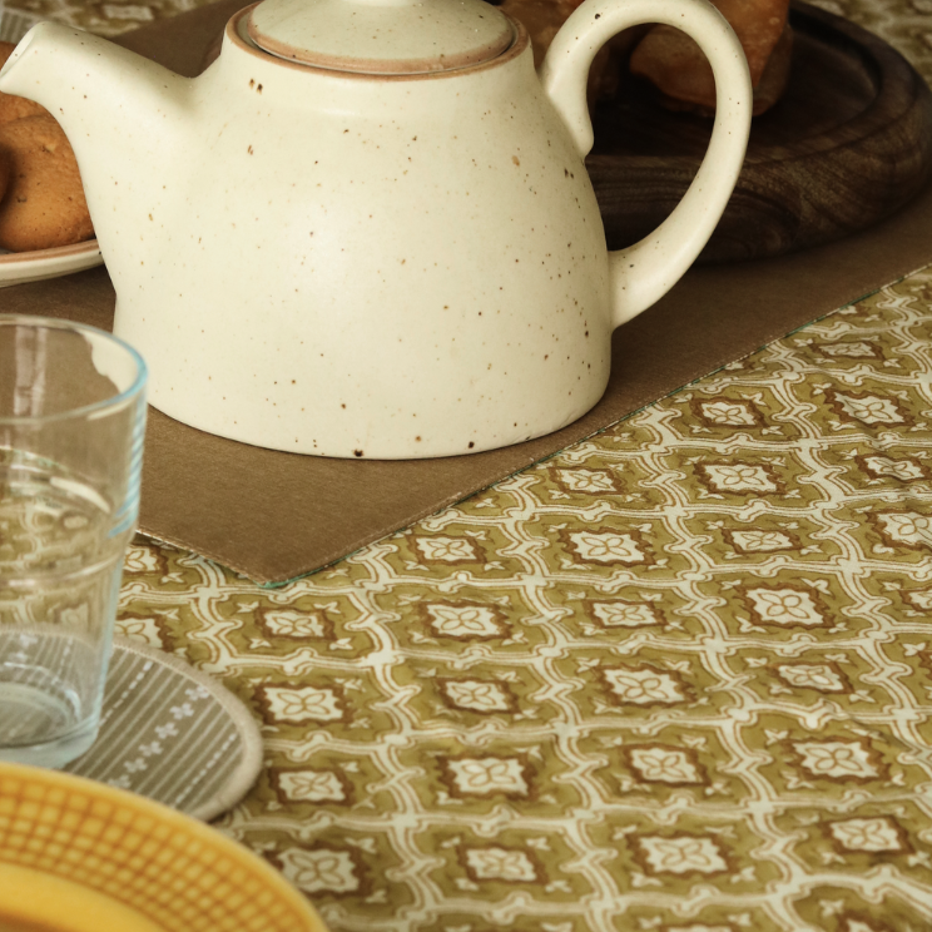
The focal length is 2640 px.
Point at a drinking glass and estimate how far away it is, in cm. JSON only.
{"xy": [0, 525], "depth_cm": 60.7}
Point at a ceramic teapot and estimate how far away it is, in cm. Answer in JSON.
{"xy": [373, 211], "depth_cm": 72.7}
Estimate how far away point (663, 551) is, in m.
0.721
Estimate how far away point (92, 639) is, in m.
0.621
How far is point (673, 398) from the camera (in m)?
0.807
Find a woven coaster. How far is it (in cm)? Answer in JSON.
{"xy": [130, 745], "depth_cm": 62.6}
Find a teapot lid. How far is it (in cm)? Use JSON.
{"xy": [380, 14], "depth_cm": 74.0}
